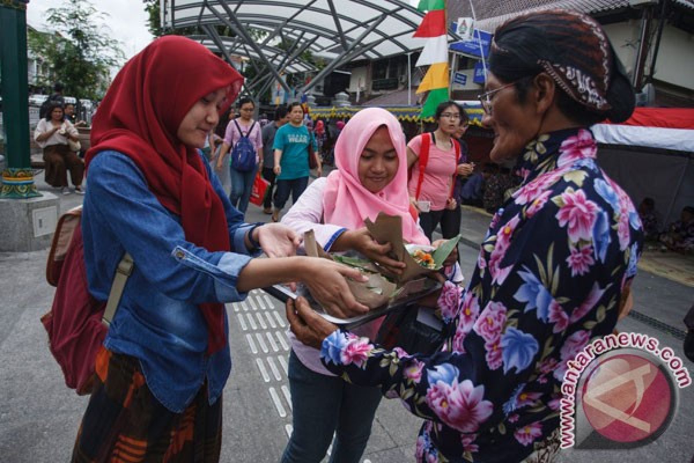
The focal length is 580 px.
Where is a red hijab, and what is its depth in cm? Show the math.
Position in the image: (159, 146)
Opposite edges: (151, 44), (218, 349)
Apparent span = sqrt((218 - 151)**2 + (349 - 44)**2) = 312 px
True span ~ 63.2 cm
Depth = focal length * true span / apparent span = 580 * 63.2 / 312 = 117.5 cm
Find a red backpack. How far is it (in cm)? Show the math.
Position in the image: (77, 305)
Opposite edges: (74, 209), (81, 393)
Apparent span = sqrt((81 - 74)**2 + (393 - 209)**2) = 184 px
True span ~ 39.0 cm
Depth = focal length * true span / apparent span = 580 * 39.0 / 184 = 122.9 cm
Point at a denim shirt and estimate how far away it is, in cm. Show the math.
Position in the image: (159, 279)
Opposite edges: (111, 150), (211, 403)
Apparent span = sqrt((211 - 111)**2 + (403 - 150)**2) = 272 px
True span ~ 53.4 cm
Depth = focal length * true span / apparent span = 580 * 53.4 / 272 = 113.9 cm
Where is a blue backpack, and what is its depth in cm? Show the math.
Position in the image: (243, 151)
Opposite edges: (238, 122), (242, 171)
Apparent span = sqrt((242 - 238)**2 + (171 - 122)**2) = 49 px
True span ~ 40.0 cm
Depth = focal length * true span / apparent span = 580 * 40.0 / 49 = 473.5 cm
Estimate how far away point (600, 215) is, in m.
0.853
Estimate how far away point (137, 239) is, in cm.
106.3
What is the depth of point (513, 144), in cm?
100.2
